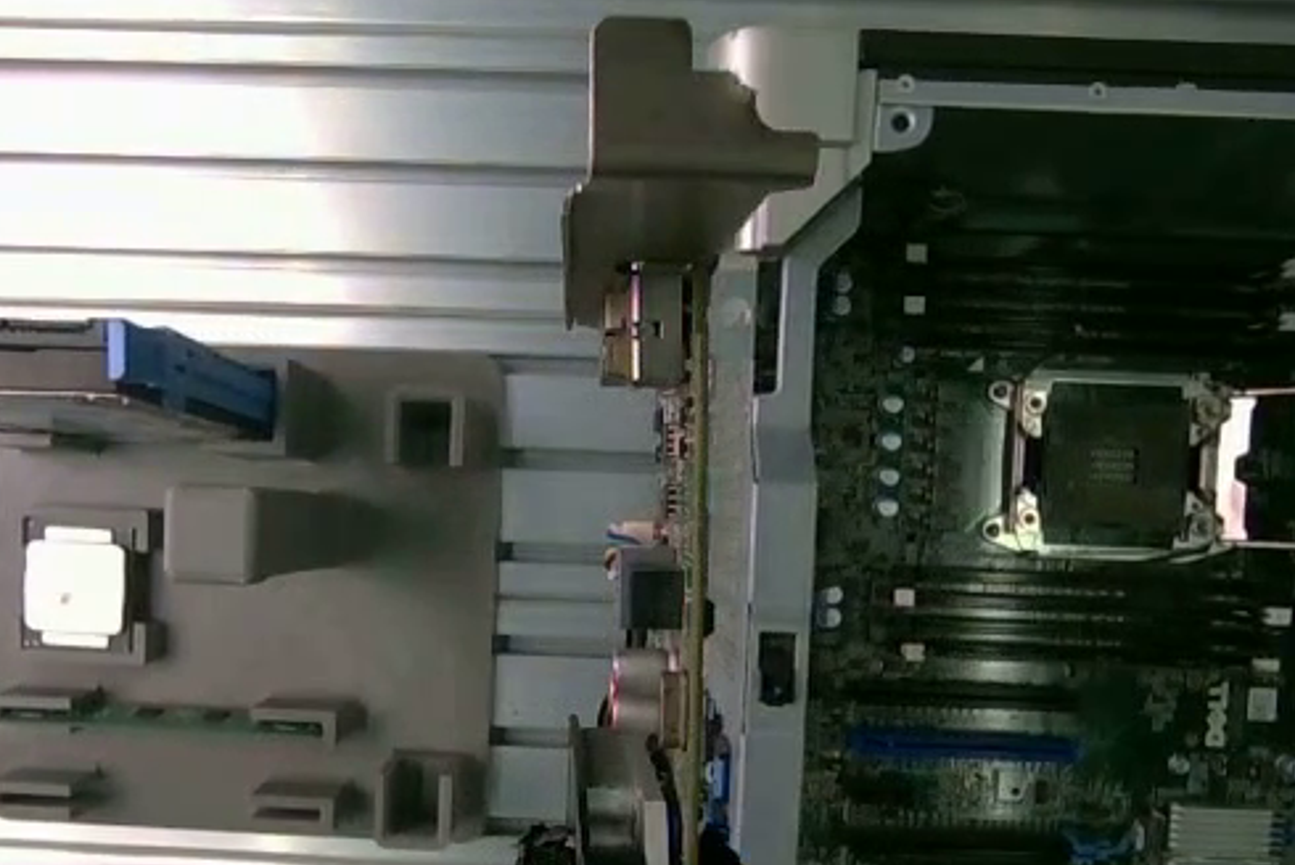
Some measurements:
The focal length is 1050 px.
if the fingers only open to 0.046 m, is the CPU socket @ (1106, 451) too wide for them? Yes or no?
=> Yes
right or left: to end up in the horizontal centre of the frame, which way does the CPU socket move?
=> left
In image coordinates, must the CPU socket move up or down to reach the motherboard @ (1119, 763)?
=> down
